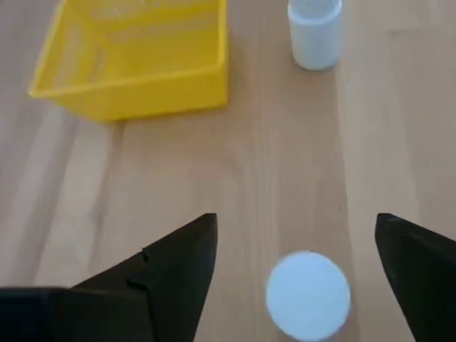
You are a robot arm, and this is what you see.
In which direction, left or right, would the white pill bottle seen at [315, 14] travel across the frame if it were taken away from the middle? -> right
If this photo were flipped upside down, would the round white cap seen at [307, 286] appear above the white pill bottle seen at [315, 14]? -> yes
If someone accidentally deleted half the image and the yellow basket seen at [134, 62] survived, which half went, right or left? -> right
